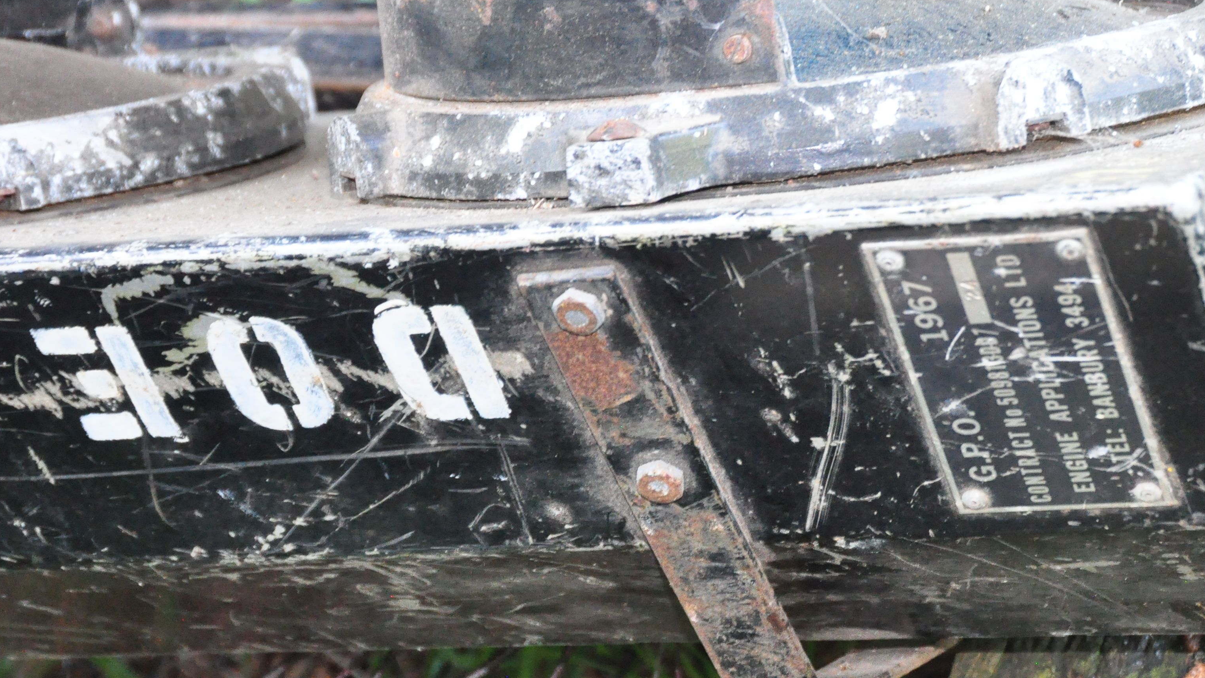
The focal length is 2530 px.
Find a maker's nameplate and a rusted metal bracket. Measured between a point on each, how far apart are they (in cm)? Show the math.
Maker's nameplate: at (1022, 373), depth ≈ 54.1 cm
Rusted metal bracket: at (689, 503), depth ≈ 58.5 cm
Offset in the image plane ≈ 7.8 cm
Depth offset = 58.5 − 54.1 = 4.4 cm
Distance = √(offset in the image plane² + depth offset²) = √(7.8² + 4.4²) = 9.0 cm
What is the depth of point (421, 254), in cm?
55.6
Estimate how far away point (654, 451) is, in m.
0.576
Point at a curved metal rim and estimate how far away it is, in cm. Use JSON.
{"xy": [802, 113], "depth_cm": 57.1}
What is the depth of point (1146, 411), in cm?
53.9
